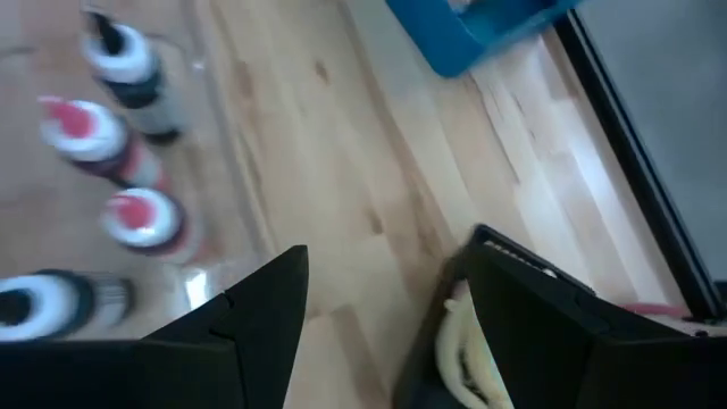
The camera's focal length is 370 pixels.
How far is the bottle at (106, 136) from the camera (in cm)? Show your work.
True size ≈ 3.2 cm
Opposite edges: (84, 170), (118, 118)
Size in pixels = sqrt((118 - 84)^2 + (170 - 118)^2) = 62 px
Distance = focal length * true size / size in pixels = 370 * 3.2 / 62 = 19.1 cm
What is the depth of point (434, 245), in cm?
31.3
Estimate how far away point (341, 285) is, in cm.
28.7
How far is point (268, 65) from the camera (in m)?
0.32
